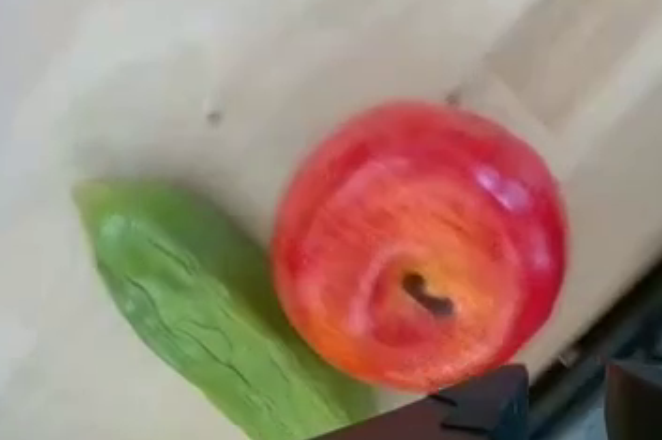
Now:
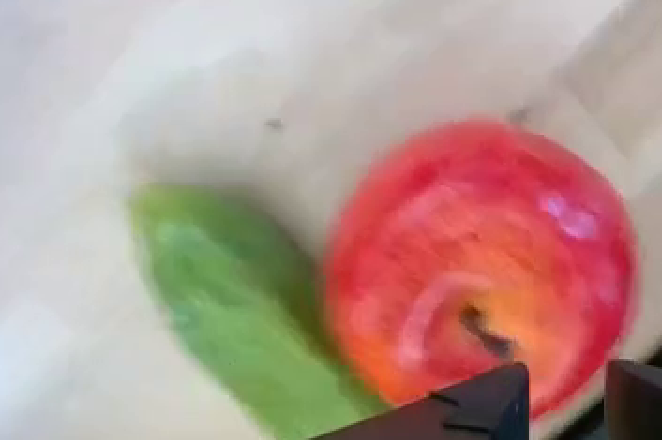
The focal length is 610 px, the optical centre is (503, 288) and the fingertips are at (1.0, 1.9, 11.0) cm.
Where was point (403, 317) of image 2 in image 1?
[347, 288]
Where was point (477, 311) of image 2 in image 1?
[417, 278]
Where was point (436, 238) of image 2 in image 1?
[373, 213]
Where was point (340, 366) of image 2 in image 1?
[291, 343]
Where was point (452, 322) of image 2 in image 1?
[394, 290]
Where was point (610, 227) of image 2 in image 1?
[540, 197]
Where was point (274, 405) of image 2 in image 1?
[230, 386]
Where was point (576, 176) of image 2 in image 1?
[506, 150]
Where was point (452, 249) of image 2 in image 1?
[390, 222]
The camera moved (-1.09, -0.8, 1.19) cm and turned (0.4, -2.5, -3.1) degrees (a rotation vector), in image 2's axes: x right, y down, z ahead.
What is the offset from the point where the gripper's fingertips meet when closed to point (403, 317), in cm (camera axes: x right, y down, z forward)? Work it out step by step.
Same point in image 1: (347, 288)
Lens distortion: small
Corrected for the turn = (347, 288) rotated by (-0.4, 2.5, 3.1) degrees = (375, 285)
Shift in y = 285 - 317 = -32 px
Pixels from centre = 285 - 288 = -3 px
Depth = (focal length × move down - pixels from centre × move ahead) / shift = (610 × (-0.8) - (-3) × 1.19) / (-32) = (-488 - (-3.57)) / (-32) = -484.43 / (-32) = 15.1 cm
Right of the camera = (x - centre x) × depth / focal length = (403 - 503) × 15.1 / 610 = -2.5 cm
Down from the camera = (y - centre y) × depth / focal length = (317 - 288) × 15.1 / 610 = 0.7 cm
Offset = (right, down, depth) - fingertips = (-2.5, 0.7, 15.1) - (1.0, 1.9, 11.0) = (-3.5, -1.2, 4.1) cm
If I closed now, would that point be between the fingertips? no
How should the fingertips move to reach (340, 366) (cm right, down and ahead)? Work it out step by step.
Same point in image 1: (291, 343)
Lens distortion: small
Corrected for the turn = (291, 343) rotated by (-0.4, 2.5, 3.1) degrees = (318, 336)
Shift in y = 336 - 366 = -30 px
Pixels from centre = 336 - 288 = 48 px
Depth = (focal length × move down - pixels from centre × move ahead) / shift = (610 × (-0.8) - 48 × 1.19) / (-30) = (-488 - 57.12) / (-30) = -545.12 / (-30) = 18.2 cm
Right of the camera = (x - centre x) × depth / focal length = (340 - 503) × 18.2 / 610 = -4.9 cm
Down from the camera = (y - centre y) × depth / focal length = (366 - 288) × 18.2 / 610 = 2.3 cm
Offset = (right, down, depth) - fingertips = (-4.9, 2.3, 18.2) - (1.0, 1.9, 11.0) = (-5.9, 0.4, 7.2) cm
If I closed now, would that point be between the fingertips? no
